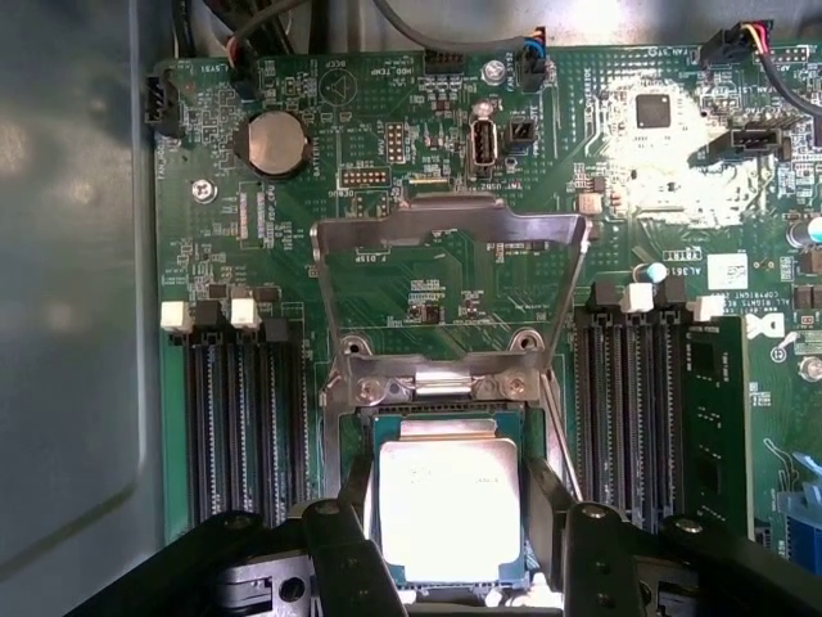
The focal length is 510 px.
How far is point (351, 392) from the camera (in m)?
0.16
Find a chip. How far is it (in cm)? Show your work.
Pixel: (651, 106)
Endpoints: (636, 111), (669, 111)
Size in pixels = 669 - 636 = 33 px
Real size ≈ 1.1 cm
Distance = focal length × real size / size in pixels = 510 × 1.1 / 33 = 17.0 cm
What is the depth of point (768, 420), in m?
0.16
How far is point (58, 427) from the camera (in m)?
0.12
